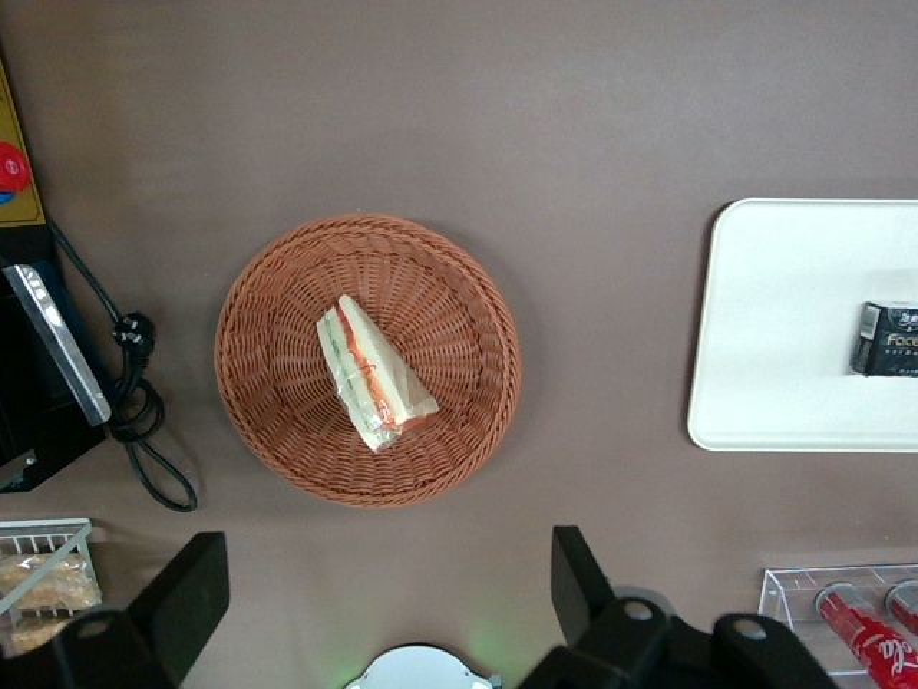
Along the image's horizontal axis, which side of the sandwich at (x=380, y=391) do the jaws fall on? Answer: right
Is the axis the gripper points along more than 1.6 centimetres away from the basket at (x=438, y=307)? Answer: yes
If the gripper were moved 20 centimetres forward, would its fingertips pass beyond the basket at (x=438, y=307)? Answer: no
